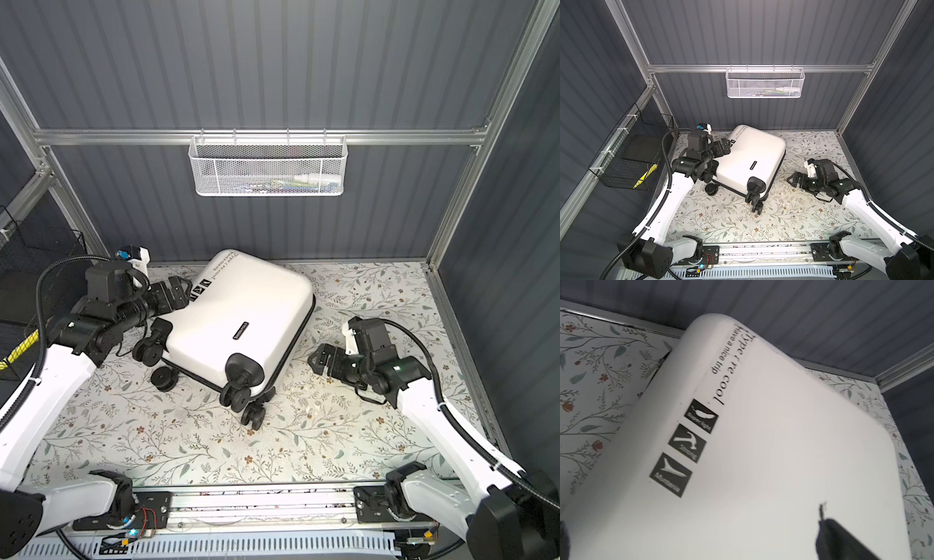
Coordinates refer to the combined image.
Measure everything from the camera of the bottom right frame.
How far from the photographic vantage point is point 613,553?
15.1 cm

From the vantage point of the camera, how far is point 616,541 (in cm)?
15.4

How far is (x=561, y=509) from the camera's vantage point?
0.982 ft

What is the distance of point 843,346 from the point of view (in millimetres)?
734

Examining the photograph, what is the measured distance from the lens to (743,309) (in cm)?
54.1

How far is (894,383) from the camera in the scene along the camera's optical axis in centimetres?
89.3

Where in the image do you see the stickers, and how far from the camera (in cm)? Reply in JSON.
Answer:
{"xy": [683, 447], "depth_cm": 20.0}

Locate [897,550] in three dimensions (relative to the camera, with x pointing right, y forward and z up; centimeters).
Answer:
(13.6, 28.9, -11.3)

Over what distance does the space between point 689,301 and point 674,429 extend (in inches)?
14.92

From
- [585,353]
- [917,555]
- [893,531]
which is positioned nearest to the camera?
[893,531]

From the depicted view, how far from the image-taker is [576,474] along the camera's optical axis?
12.63 inches

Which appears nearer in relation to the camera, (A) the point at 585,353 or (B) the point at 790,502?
(B) the point at 790,502

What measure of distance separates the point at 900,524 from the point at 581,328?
20.53 inches

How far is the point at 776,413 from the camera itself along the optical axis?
270 mm

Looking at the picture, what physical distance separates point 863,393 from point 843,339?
6.90 inches

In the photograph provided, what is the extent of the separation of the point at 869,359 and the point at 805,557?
712 mm

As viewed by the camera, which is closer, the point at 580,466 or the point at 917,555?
the point at 580,466

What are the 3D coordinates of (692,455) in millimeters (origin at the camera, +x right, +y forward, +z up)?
(-45, 201, -27)
